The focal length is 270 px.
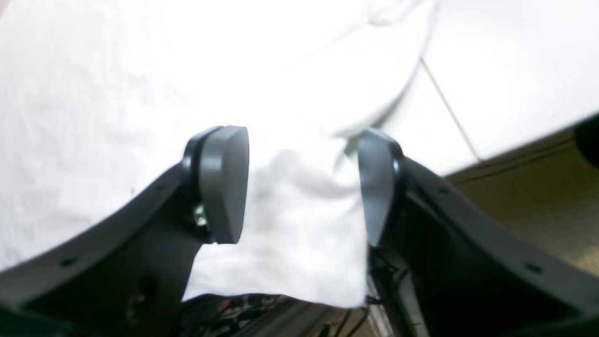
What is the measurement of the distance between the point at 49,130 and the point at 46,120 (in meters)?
0.016

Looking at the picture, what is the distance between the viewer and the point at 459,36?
0.145 metres

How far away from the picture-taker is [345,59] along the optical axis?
6.68 inches

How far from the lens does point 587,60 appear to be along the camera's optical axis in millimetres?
121

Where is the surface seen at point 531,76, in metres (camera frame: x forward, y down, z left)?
(0.130, -0.044, -0.112)

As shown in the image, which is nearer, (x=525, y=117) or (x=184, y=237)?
(x=184, y=237)

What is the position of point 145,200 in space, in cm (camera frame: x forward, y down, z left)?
(7.3, 0.8, 4.1)

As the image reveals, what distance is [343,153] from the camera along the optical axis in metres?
0.165

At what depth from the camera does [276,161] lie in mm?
185

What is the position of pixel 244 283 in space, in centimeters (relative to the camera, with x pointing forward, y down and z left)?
(19.0, 8.1, 3.9)

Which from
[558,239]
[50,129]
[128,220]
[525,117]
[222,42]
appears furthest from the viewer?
[558,239]

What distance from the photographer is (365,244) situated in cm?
15.8

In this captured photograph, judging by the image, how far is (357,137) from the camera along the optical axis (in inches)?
6.43

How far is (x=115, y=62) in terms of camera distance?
275 millimetres

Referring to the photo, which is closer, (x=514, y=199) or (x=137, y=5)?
(x=137, y=5)

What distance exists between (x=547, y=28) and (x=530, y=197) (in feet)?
2.468

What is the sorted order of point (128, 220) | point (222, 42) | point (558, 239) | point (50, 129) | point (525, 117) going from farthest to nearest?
point (558, 239)
point (50, 129)
point (222, 42)
point (525, 117)
point (128, 220)

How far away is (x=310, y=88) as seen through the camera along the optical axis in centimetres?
17.8

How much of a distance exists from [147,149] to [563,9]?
0.293m

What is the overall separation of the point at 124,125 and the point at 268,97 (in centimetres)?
16.2

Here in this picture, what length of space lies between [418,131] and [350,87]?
0.158ft

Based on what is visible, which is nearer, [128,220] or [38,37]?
[128,220]

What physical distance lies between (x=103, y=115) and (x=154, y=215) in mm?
274
